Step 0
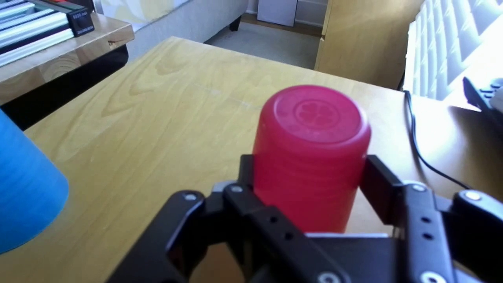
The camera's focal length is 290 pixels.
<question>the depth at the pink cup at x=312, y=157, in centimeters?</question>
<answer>12.8 cm</answer>
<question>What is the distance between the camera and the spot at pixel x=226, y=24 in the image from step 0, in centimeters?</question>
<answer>207.7 cm</answer>
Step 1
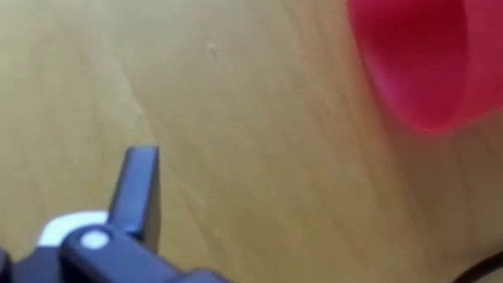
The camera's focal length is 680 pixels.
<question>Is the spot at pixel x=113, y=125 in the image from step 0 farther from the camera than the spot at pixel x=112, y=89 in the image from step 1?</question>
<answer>yes</answer>
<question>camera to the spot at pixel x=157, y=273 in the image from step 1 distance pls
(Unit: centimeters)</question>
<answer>10.1 cm</answer>
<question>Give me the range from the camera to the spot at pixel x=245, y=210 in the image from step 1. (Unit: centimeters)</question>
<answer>24.0 cm</answer>
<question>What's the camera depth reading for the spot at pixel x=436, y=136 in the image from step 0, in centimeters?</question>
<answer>28.1 cm</answer>
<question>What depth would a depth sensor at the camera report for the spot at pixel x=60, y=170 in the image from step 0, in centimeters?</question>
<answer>23.5 cm</answer>
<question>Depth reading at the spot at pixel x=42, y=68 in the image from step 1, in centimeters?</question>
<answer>23.5 cm</answer>
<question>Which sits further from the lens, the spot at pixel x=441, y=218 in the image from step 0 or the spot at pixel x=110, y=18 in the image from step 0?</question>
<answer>the spot at pixel x=110, y=18 in the image from step 0</answer>
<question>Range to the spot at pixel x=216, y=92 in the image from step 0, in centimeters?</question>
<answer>31.9 cm</answer>
